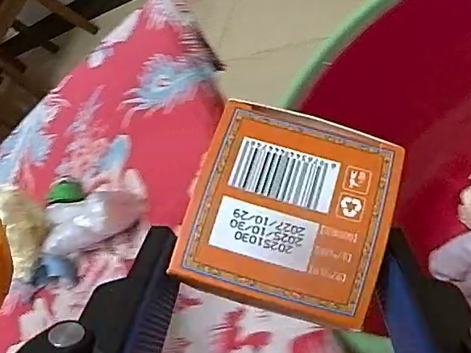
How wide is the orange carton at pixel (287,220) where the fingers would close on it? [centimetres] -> about 4 cm
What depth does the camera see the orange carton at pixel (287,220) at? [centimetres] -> about 10 cm
